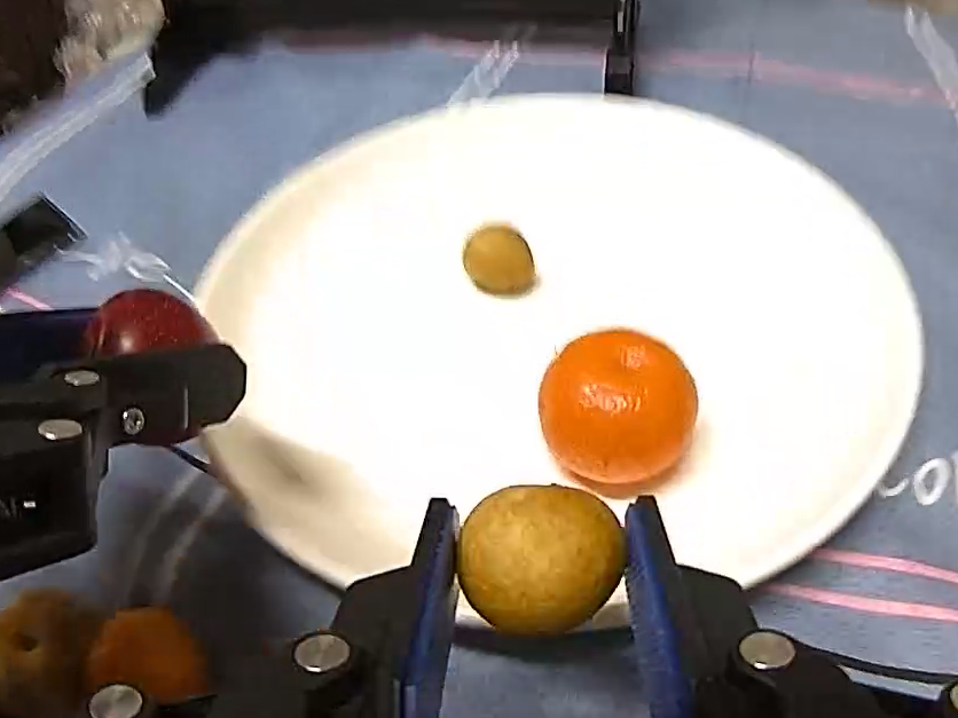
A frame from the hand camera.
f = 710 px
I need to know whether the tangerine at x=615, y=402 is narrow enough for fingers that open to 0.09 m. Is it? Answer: Yes.
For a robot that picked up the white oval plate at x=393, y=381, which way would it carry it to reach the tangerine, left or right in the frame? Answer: Right.
